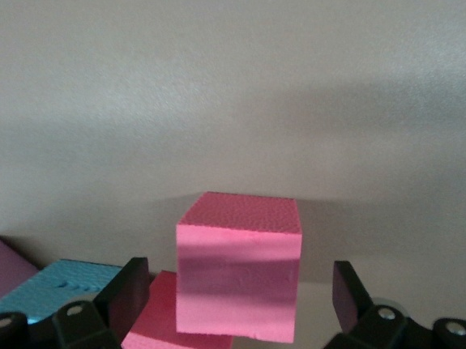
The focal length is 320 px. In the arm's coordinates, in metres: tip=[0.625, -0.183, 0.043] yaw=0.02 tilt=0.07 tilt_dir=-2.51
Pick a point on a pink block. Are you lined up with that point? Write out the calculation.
Pink block: at (239, 263)
Spot straight below the gripper: (241, 276)
Error right in the picture ~ 0.000 m
Error up in the picture ~ 0.013 m
Picture right, in the arm's axes = (cos(yaw), sin(yaw)) = (cos(0.02), sin(0.02)) = (1.000, 0.020)
Picture up, in the arm's axes = (-sin(yaw), cos(yaw)) = (-0.020, 1.000)
Move = error right * picture right + error up * picture up = 0.000 * (1.000, 0.020) + 0.013 * (-0.020, 1.000) = (0.000, 0.013) m
Goal = tip + move = (0.625, -0.183) + (0.000, 0.013) = (0.625, -0.170) m
Length of the move = sqrt(0.000**2 + 0.013**2) = 0.013 m
Lined up (within 0.02 m)? 0.013 < 0.02, so yes
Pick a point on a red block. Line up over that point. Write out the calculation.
Red block: at (156, 325)
Spot straight below the gripper: (241, 276)
Error right in the picture ~ -0.048 m
Error up in the picture ~ -0.029 m
Picture right, in the arm's axes = (cos(yaw), sin(yaw)) = (cos(0.02), sin(0.02)) = (1.000, 0.020)
Picture up, in the arm's axes = (-sin(yaw), cos(yaw)) = (-0.020, 1.000)
Move = error right * picture right + error up * picture up = -0.048 * (1.000, 0.020) + (-0.029) * (-0.020, 1.000) = (-0.047, -0.030) m
Goal = tip + move = (0.625, -0.183) + (-0.047, -0.030) = (0.578, -0.213) m
Length of the move = sqrt((-0.047)**2 + (-0.030)**2) = 0.056 m
Lined up before the move (within 0.02 m)? 0.056 >= 0.02, so no
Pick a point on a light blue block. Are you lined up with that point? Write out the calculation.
Light blue block: at (55, 281)
Spot straight below the gripper: (241, 276)
Error right in the picture ~ -0.124 m
Error up in the picture ~ -0.019 m
Picture right, in the arm's axes = (cos(yaw), sin(yaw)) = (cos(0.02), sin(0.02)) = (1.000, 0.020)
Picture up, in the arm's axes = (-sin(yaw), cos(yaw)) = (-0.020, 1.000)
Move = error right * picture right + error up * picture up = -0.124 * (1.000, 0.020) + (-0.019) * (-0.020, 1.000) = (-0.124, -0.021) m
Goal = tip + move = (0.625, -0.183) + (-0.124, -0.021) = (0.501, -0.204) m
Length of the move = sqrt((-0.124)**2 + (-0.021)**2) = 0.126 m
Lined up (within 0.02 m)? 0.126 >= 0.02, so no
